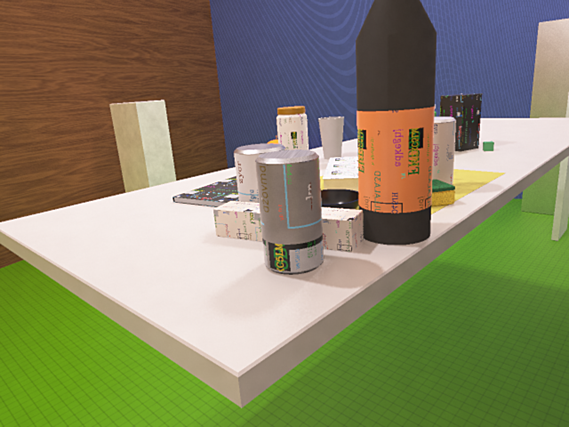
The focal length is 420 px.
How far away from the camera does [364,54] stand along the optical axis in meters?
0.453

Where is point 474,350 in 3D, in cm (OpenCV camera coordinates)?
(70.0, 50.3, 153.9)

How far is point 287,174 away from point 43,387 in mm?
1558

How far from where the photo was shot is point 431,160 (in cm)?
48.3

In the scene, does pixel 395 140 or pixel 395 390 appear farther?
pixel 395 390

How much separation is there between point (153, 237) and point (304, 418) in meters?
0.943

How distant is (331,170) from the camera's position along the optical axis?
823 mm

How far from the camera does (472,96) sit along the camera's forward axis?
1.056 meters

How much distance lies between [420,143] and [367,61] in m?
0.106

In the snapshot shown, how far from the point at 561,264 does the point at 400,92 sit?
2197 millimetres

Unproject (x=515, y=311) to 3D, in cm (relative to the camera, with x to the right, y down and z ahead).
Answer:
(97.6, 41.6, 176.6)

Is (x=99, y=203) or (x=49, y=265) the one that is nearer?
(x=49, y=265)

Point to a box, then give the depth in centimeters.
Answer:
(464, 117), 105.9 centimeters

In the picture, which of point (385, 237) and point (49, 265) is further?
point (49, 265)

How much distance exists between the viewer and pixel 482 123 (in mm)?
1684

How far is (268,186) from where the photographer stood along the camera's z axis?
16.24 inches

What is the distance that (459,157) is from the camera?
1.010m

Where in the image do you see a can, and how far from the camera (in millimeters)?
(291, 210), 412 millimeters

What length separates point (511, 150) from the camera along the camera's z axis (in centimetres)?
104.1

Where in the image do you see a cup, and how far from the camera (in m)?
[332,136], 1.080 m
